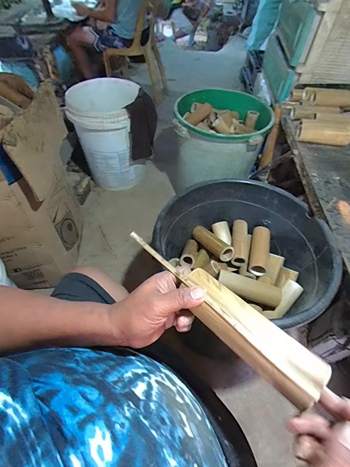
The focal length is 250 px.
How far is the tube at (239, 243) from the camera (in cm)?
86.6
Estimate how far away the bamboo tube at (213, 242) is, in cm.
86.0
